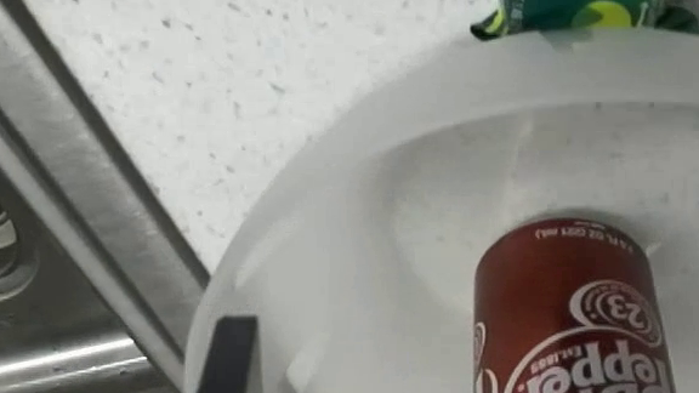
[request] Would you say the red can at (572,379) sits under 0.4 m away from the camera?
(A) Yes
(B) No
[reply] (A)
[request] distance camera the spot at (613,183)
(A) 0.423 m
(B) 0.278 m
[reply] (B)
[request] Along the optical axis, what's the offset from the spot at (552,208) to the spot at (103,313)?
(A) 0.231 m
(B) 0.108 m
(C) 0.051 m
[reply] (A)
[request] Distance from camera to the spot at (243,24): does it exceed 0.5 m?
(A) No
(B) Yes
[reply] (A)
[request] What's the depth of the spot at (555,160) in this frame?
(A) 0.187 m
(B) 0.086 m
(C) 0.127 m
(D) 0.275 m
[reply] (D)
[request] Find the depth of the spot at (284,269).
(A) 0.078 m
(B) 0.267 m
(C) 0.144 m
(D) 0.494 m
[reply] (B)
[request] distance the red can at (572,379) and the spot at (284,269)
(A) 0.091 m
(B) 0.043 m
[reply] (A)
